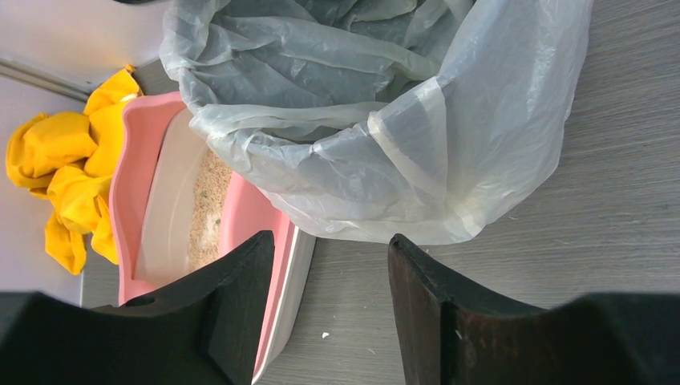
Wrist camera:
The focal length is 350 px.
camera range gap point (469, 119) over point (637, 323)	13.0 centimeters
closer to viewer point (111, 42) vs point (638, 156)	point (638, 156)
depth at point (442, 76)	14.3 centimeters
